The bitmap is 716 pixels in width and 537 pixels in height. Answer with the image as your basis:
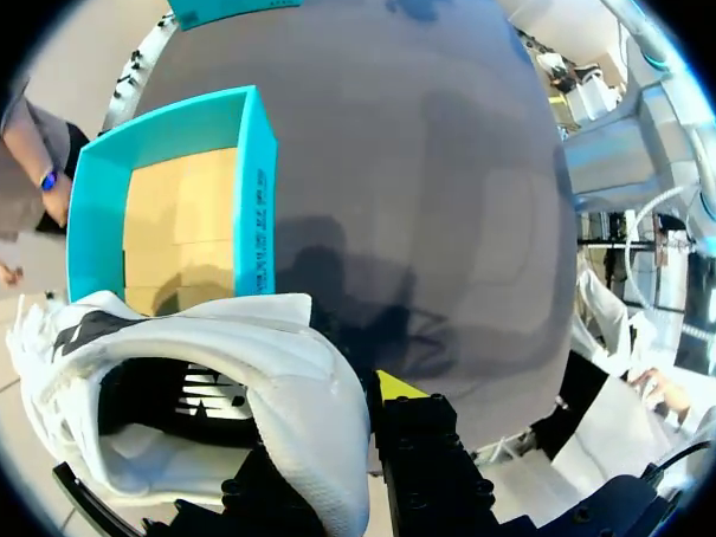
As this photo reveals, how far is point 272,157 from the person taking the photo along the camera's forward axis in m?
0.309

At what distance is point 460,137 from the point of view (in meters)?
0.370

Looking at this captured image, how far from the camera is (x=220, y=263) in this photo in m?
0.321

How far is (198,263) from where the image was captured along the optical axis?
315mm

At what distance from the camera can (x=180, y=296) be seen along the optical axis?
0.312 metres

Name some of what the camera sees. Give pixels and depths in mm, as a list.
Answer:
- shoe (218, 364): 75 mm
- shoebox (256, 199): 244 mm

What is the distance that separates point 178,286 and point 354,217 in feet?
0.952

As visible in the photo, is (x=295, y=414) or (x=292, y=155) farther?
(x=292, y=155)

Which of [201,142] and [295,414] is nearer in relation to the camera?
[295,414]

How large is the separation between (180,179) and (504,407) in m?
0.749

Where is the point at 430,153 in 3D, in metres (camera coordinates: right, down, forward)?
(0.116, -0.187, 0.363)

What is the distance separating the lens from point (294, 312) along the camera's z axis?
0.119 meters

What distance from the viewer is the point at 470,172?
1.226 feet

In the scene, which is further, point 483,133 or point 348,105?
point 483,133

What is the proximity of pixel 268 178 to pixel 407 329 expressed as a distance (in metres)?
0.293

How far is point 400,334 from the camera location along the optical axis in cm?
36.7

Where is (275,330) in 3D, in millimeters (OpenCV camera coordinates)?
(-32, 24, 91)

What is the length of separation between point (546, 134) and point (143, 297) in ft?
2.902
